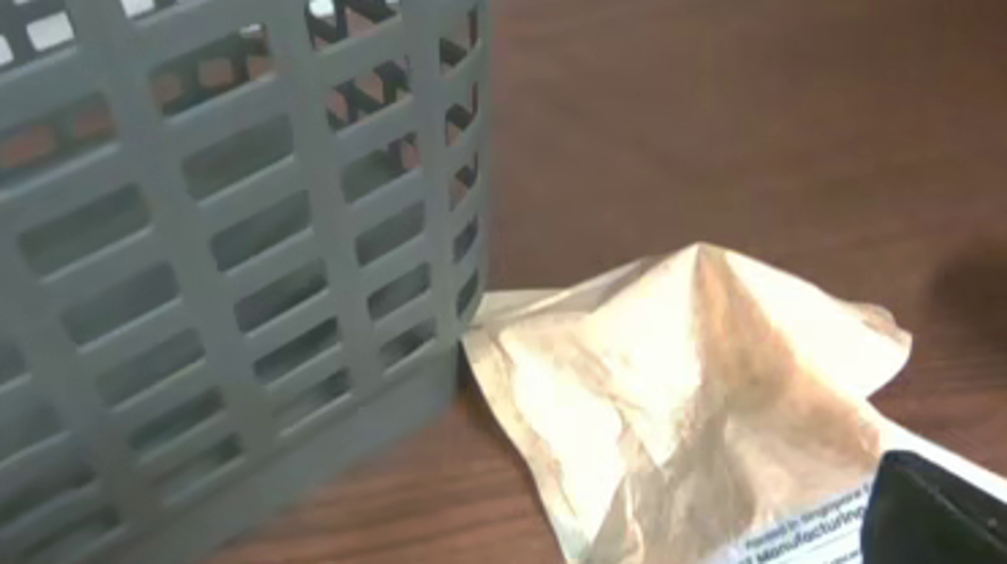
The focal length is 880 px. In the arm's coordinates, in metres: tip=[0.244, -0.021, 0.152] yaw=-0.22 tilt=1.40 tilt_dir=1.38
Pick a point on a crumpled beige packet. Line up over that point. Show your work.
Crumpled beige packet: at (696, 424)
Spot straight below the gripper: below the picture
Offset right in the picture ≈ 0.059 m
Offset up in the picture ≈ 0.108 m
Picture right, in the arm's axes = (cos(yaw), sin(yaw)) = (cos(-0.22), sin(-0.22)) = (0.976, -0.218)
Picture up, in the arm's axes = (-sin(yaw), cos(yaw)) = (0.218, 0.976)
Move = offset right * picture right + offset up * picture up = 0.059 * (0.976, -0.218) + 0.108 * (0.218, 0.976) = (0.081, 0.093) m
Target = tip + move = (0.244, -0.021) + (0.081, 0.093) = (0.325, 0.072) m
Length of the move = sqrt(0.081^2 + 0.093^2) = 0.123 m
Lined up before moving (within 0.02 m)? 0.123 >= 0.02, so no
